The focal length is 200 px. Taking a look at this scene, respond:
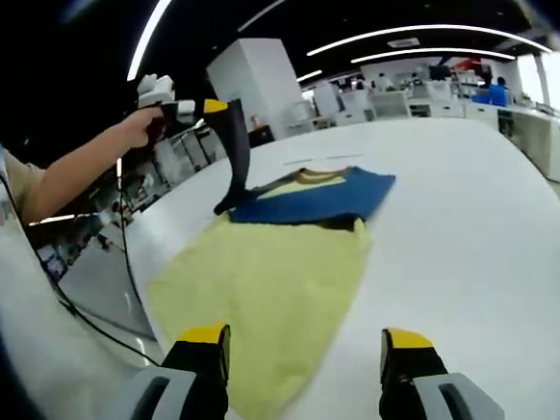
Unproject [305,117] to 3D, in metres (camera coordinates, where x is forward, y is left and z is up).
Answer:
(2.592, -0.322, 1.287)

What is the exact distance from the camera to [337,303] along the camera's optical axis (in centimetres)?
15.1

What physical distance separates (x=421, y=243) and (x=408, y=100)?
2.17 metres

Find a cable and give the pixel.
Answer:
[84,317]

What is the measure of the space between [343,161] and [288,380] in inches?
18.41

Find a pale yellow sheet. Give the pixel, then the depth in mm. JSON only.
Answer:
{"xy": [268, 275], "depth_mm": 218}

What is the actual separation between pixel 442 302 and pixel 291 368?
0.12 m

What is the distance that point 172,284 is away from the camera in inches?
11.23

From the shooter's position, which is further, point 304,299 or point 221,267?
point 221,267

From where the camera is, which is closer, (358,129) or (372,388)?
(372,388)

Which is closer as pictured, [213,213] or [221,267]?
[221,267]

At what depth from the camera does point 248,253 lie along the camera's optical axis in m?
0.27

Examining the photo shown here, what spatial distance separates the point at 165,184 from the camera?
4.85 metres

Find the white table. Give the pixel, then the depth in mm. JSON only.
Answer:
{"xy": [462, 237], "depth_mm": 144}

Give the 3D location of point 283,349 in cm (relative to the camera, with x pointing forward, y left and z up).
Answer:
(13.1, 0.0, -10.7)

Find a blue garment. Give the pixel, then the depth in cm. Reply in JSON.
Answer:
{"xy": [313, 199], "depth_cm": 33.2}

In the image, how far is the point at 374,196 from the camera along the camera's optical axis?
26.5 cm

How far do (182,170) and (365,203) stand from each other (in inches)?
220.64

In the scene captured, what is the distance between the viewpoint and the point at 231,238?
33.7 centimetres

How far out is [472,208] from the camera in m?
0.17

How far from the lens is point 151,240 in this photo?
0.58 meters
